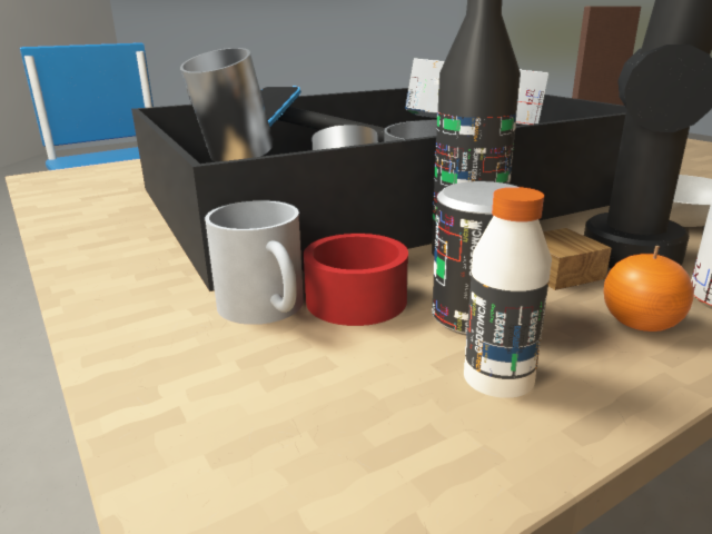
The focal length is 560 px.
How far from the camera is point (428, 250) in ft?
2.03

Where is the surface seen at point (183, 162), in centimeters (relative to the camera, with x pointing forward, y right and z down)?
(52.4, -16.1, -9.7)

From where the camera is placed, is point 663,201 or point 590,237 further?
point 590,237

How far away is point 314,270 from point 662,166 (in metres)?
0.34

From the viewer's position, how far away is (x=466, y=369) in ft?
1.29

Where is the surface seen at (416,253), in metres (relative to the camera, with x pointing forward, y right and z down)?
(0.614, 0.066, -0.015)

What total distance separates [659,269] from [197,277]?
41.2cm

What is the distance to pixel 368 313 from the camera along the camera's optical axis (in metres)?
0.47

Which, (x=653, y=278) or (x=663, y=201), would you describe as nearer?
(x=653, y=278)

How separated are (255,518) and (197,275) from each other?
0.32m

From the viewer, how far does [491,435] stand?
346 millimetres

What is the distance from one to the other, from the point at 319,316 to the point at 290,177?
13.9cm

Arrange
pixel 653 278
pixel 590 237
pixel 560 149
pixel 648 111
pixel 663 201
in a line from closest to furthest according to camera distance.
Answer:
pixel 653 278, pixel 648 111, pixel 663 201, pixel 590 237, pixel 560 149

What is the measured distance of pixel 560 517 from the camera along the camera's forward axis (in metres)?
0.29

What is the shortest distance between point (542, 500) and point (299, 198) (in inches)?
13.54

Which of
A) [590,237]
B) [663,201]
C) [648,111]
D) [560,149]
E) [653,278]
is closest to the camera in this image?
[653,278]

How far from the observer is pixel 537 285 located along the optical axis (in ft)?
1.14

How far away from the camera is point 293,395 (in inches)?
15.15

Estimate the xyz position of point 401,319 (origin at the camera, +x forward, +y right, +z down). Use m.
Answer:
(0.479, 0.038, 0.045)

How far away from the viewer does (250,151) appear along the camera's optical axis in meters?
0.65

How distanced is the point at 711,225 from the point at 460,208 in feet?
0.76

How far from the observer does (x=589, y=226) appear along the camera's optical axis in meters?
0.59
